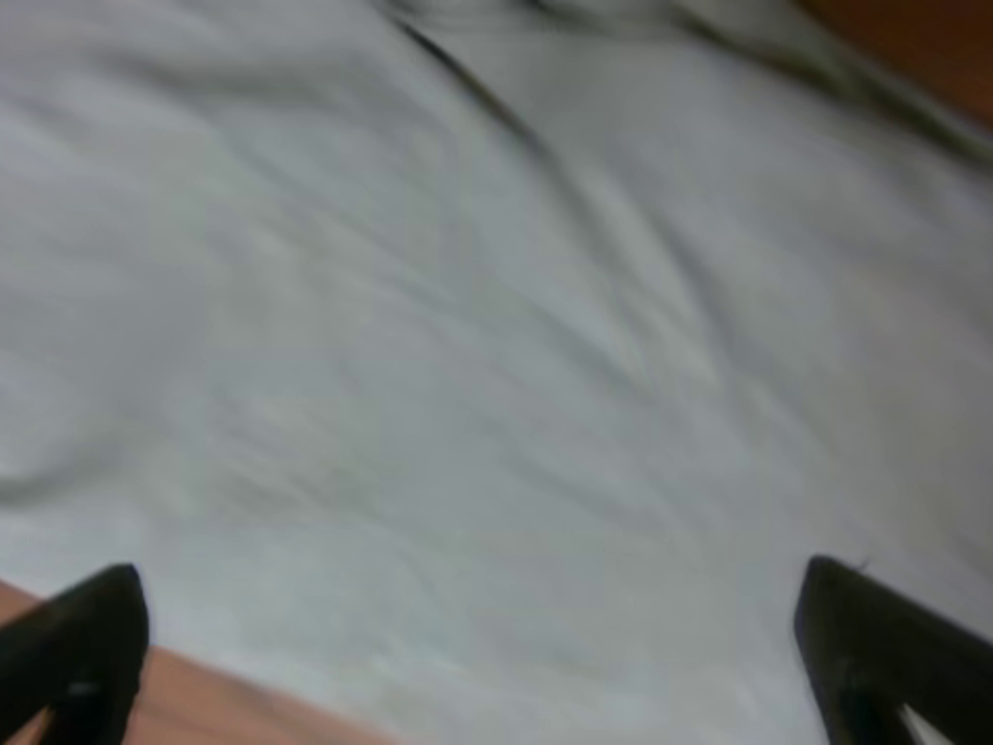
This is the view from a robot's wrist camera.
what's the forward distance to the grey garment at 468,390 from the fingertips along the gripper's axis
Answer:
0.137m
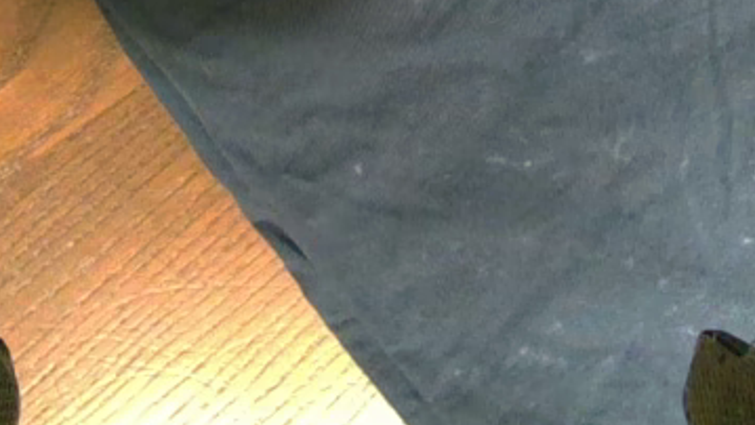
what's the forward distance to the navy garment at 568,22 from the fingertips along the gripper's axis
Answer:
0.135m
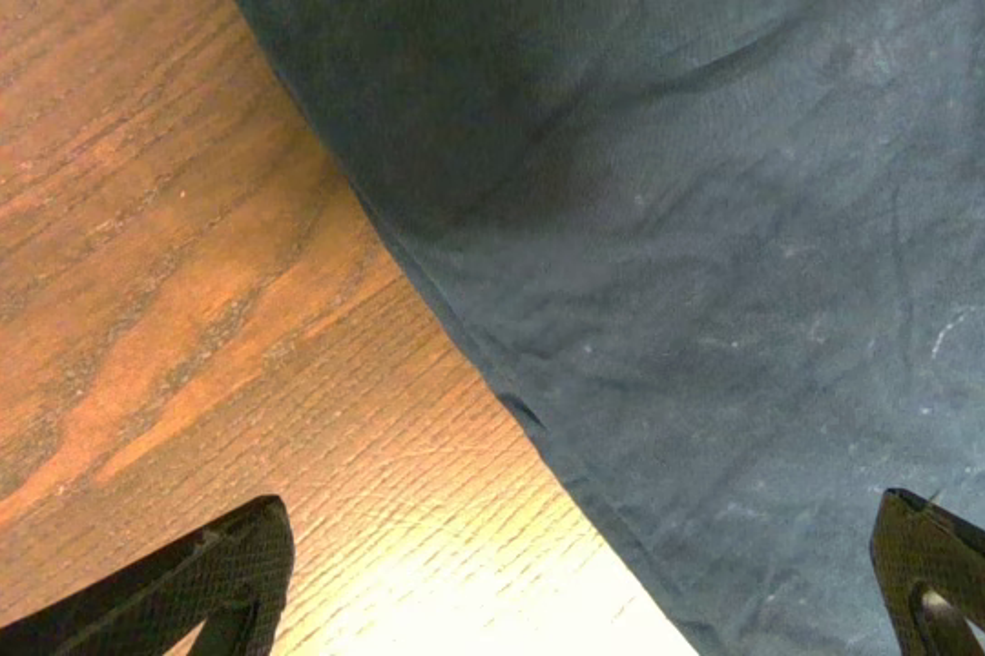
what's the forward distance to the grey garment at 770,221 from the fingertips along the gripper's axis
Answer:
0.135m
